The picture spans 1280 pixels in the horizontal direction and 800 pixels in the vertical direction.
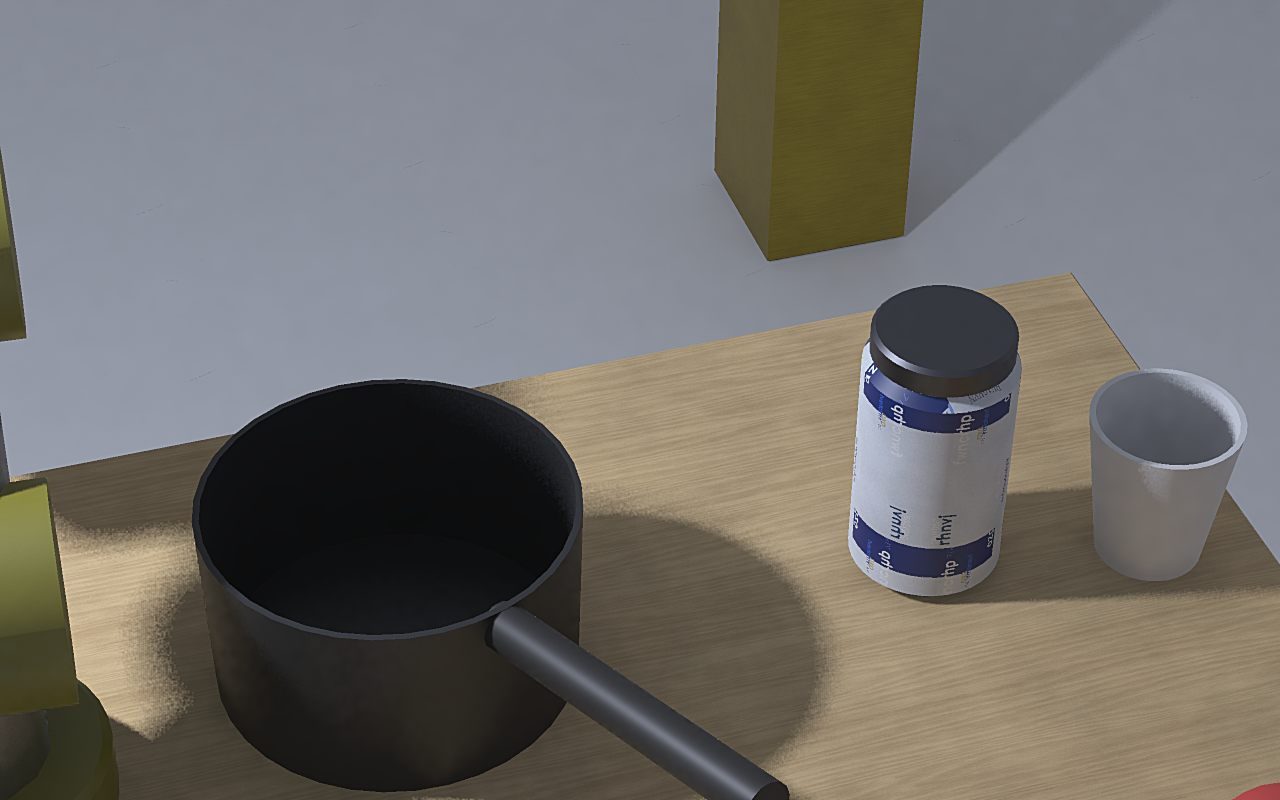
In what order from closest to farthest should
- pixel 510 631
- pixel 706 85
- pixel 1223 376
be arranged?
pixel 510 631, pixel 1223 376, pixel 706 85

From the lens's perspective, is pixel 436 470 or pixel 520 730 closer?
pixel 520 730

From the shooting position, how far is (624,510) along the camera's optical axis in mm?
1387

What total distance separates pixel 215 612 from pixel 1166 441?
1.506 ft

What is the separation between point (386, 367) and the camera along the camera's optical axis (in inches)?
103.38

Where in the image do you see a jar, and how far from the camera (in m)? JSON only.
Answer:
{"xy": [934, 440], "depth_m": 1.274}

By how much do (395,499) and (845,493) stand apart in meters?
0.22

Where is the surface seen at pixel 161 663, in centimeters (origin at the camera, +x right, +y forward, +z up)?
(-21.8, 130.4, -12.0)

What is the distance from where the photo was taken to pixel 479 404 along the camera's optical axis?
1.31m

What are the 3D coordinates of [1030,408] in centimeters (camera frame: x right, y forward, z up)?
(19.7, 144.9, -0.4)

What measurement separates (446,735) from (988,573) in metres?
0.28

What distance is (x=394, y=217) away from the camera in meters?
2.80

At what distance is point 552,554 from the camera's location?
1321mm

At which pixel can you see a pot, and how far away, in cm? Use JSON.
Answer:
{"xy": [406, 556], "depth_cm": 135.5}

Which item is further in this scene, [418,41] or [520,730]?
[418,41]

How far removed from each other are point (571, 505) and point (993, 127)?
1738 mm

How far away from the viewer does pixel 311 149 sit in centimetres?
289.2

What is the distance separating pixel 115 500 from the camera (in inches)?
54.70

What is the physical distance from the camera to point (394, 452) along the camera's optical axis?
133.6 cm
